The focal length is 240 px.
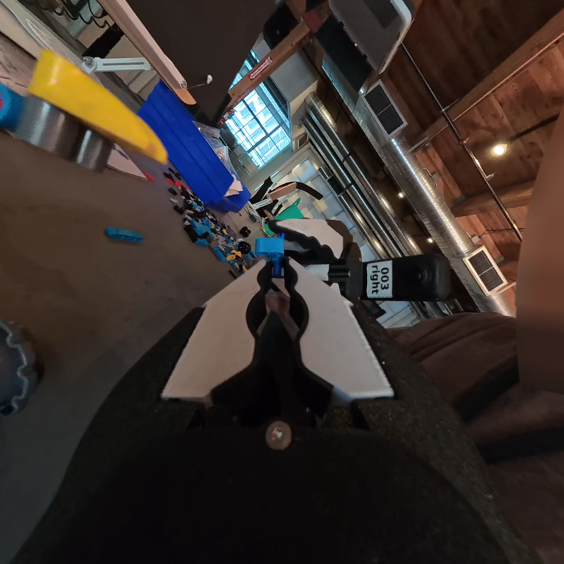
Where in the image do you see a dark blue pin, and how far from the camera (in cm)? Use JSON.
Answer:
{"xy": [277, 269], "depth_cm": 14.2}

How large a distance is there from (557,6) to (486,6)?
59.3cm

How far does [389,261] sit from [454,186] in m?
4.876

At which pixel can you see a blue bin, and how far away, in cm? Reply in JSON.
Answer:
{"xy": [189, 146], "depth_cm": 56.4}

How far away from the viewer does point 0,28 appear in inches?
11.08

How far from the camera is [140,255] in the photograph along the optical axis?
245 mm

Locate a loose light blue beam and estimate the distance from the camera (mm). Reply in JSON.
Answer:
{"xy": [124, 234], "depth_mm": 231}

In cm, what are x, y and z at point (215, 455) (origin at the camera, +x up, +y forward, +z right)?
(-3.5, 4.8, -1.4)

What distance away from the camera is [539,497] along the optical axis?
0.586 feet

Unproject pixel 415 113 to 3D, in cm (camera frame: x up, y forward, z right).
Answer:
(259.4, 364.4, 205.6)

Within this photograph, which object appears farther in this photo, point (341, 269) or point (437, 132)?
point (437, 132)

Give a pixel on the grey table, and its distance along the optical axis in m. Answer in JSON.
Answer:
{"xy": [91, 274], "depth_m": 0.179}

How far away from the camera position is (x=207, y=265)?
380 mm

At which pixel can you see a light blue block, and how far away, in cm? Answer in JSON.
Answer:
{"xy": [268, 246], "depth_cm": 13.1}

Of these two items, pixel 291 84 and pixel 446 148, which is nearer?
pixel 446 148

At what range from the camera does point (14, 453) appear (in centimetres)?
9.4

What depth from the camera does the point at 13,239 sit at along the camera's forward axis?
146 mm

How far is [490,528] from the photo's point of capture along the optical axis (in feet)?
0.138

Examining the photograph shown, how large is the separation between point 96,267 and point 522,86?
386.5 cm

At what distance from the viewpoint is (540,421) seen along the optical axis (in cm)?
21.9

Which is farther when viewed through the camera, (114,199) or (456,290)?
(456,290)

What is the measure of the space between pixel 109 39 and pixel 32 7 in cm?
146.2
